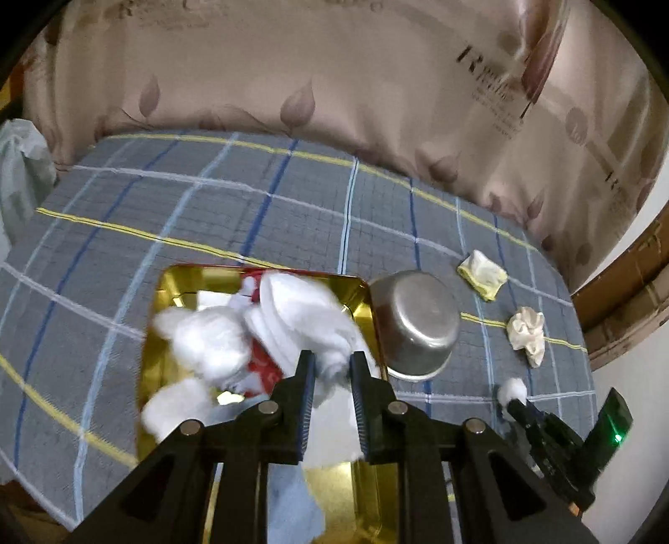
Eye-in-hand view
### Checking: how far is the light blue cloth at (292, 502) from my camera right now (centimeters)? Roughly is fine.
12 centimeters

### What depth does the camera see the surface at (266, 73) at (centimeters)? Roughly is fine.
28 centimeters

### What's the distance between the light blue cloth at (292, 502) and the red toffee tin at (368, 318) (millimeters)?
154 millimeters

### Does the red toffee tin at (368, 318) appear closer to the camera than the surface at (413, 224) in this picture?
yes

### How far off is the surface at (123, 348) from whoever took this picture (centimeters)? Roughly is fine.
17 centimeters

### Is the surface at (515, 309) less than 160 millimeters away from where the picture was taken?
no

